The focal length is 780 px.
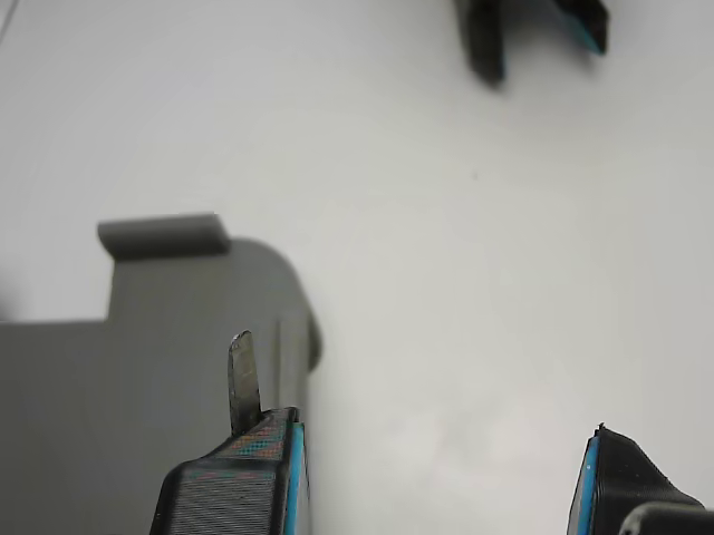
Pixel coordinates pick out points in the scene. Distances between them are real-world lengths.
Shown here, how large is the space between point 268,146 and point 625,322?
205 millimetres

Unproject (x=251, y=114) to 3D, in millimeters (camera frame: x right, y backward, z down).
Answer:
(-65, -413, -95)

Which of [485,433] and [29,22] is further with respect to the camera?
[29,22]

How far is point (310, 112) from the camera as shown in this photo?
0.41 metres

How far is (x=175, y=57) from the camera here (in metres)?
0.44

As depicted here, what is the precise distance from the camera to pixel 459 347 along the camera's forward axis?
0.34 m

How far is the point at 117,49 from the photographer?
0.45 metres

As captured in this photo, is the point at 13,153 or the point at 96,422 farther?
the point at 13,153

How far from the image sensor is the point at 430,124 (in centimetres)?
39.8

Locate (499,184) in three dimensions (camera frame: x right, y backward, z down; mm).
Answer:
(65, -379, -50)

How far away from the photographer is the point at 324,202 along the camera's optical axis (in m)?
0.38

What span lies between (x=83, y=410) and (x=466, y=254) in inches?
7.53

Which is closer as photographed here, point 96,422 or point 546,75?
point 96,422

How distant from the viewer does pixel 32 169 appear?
41.5cm

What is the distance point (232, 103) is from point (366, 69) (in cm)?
7.8

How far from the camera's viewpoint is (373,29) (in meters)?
0.43

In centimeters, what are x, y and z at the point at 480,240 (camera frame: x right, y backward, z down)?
(5.3, -36.7, -2.2)

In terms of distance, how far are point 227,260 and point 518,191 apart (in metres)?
0.15

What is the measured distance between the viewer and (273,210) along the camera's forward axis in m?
0.39

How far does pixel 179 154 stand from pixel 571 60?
0.747ft

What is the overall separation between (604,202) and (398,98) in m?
0.12
